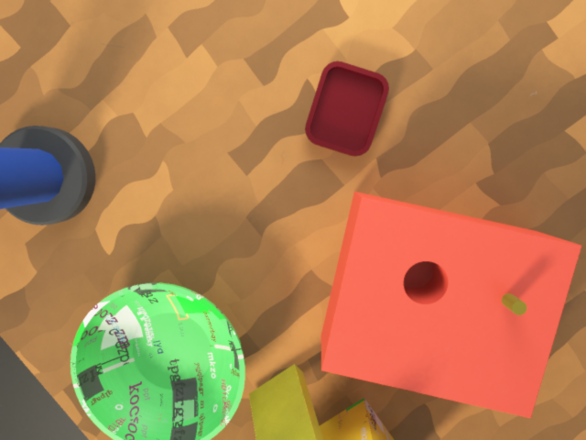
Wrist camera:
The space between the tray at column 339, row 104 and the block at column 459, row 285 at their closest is 3.2 cm.
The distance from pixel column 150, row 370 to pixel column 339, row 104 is 30.7 cm.
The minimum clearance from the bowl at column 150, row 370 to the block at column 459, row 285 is 6.6 cm.
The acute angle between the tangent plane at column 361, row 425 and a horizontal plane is 90°.
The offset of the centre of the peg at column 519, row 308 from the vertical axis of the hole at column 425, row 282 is 6.4 cm.
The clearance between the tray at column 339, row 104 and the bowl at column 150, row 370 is 16.4 cm.
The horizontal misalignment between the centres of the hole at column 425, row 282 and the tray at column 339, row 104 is 14.9 cm.
